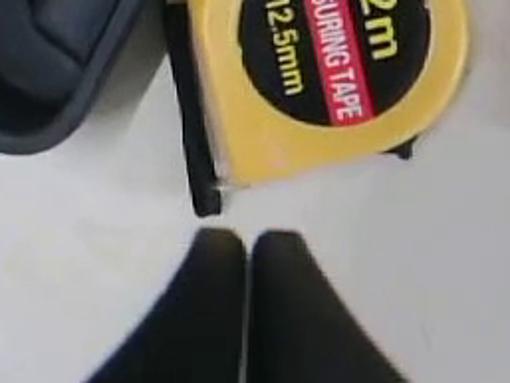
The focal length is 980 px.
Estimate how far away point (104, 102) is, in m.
0.234
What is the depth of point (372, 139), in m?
0.209
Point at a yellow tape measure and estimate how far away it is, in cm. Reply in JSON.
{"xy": [326, 12], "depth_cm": 20.8}
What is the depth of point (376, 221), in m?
0.230
